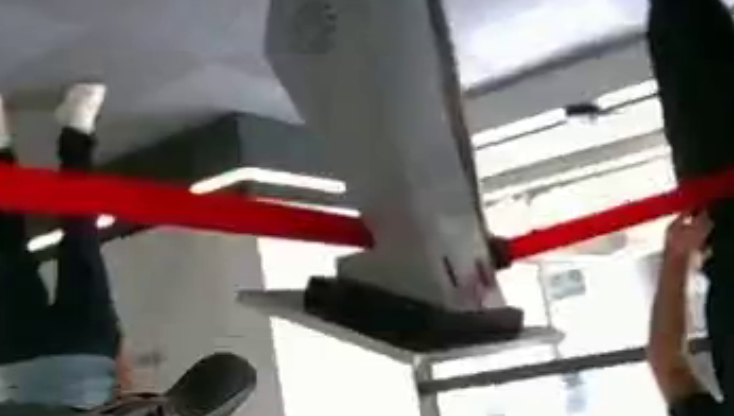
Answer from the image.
How far apart, point to point, are point (x=245, y=262) and point (x=618, y=402), in metres?
~1.62 m
Give me the depth of point (x=30, y=342). Measure in metres.
I'd say 2.74 m.
What distance separates point (x=245, y=262) from the camera, in metres?
I'd estimate 3.41 m.
How far back from the lens is point (x=357, y=406), in metres?
Its depth is about 3.66 m.
Point (x=251, y=126) — depth, in metres?
Depth: 3.52 m.
